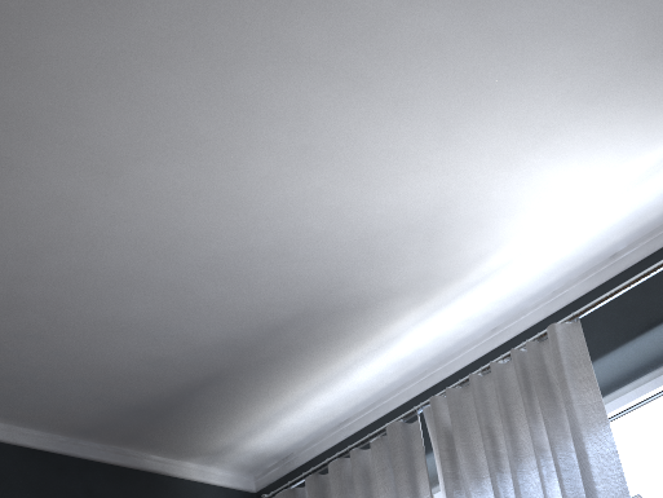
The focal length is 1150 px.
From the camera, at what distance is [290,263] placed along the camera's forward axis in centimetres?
336

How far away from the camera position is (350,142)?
115 inches

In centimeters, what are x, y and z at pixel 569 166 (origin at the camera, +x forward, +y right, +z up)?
(311, 65, 23)

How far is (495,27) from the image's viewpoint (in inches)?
104

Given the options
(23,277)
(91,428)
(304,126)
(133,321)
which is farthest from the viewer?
(91,428)

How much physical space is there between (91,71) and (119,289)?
92 centimetres

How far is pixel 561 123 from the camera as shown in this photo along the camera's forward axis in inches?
116

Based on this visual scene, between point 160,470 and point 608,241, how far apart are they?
1.94 m

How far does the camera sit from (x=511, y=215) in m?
3.28

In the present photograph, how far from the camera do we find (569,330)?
11.0ft

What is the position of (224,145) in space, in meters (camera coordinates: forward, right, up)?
(2.89, -0.27, 0.26)

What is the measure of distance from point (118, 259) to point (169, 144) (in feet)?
1.73

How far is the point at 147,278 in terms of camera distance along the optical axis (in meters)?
3.35

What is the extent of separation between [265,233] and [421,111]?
2.05 ft

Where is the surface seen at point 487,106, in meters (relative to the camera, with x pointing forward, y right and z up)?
(2.87, 0.39, 0.36)

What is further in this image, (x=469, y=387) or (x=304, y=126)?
(x=469, y=387)

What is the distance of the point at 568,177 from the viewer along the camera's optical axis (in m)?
3.16

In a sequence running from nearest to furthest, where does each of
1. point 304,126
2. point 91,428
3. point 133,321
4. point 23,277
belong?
point 304,126, point 23,277, point 133,321, point 91,428

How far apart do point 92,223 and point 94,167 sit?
0.24 m

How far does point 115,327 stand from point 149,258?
396 mm

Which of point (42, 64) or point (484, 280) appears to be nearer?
point (42, 64)

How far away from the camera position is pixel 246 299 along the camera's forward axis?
350cm
